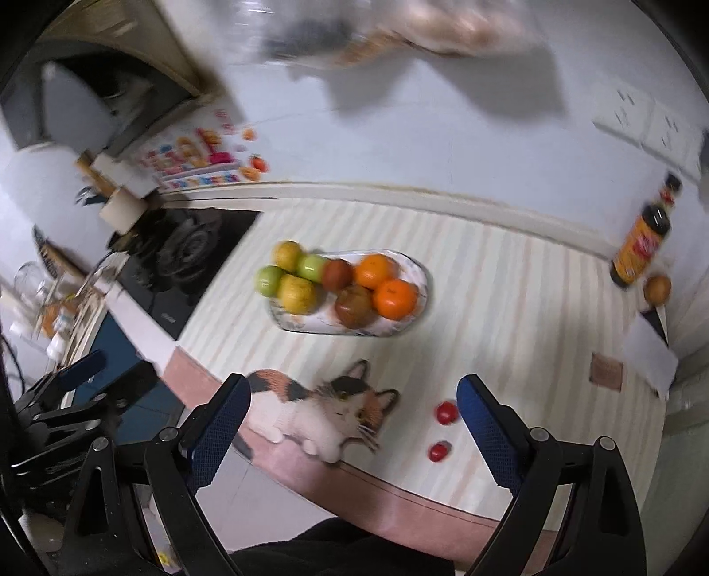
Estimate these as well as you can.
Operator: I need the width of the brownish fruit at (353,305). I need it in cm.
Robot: 5.4 cm
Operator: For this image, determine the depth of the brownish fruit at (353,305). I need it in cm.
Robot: 38.4 cm
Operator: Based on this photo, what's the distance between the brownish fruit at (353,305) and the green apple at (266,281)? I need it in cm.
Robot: 15.6 cm
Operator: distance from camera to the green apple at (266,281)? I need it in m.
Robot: 0.436 m
